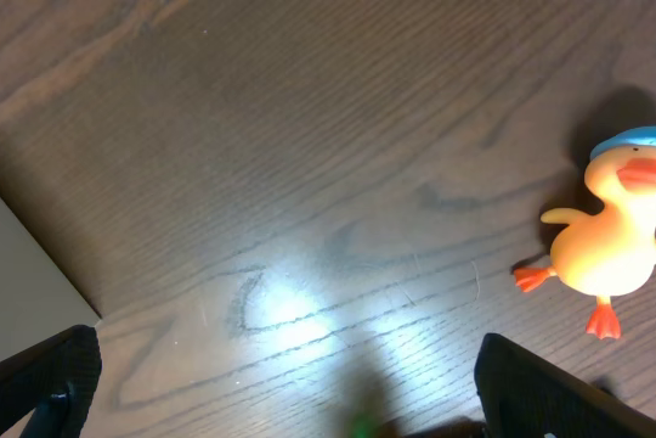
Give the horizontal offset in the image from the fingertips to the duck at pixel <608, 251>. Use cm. Best guess: 19.1 centimeters right.
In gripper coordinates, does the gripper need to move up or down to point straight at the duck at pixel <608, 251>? Move the gripper down.
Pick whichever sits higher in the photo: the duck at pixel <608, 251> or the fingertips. The duck at pixel <608, 251> is higher in the photo.
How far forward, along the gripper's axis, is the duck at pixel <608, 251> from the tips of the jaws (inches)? 5.1 inches.
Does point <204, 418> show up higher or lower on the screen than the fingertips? Point <204, 418> is lower in the camera image.
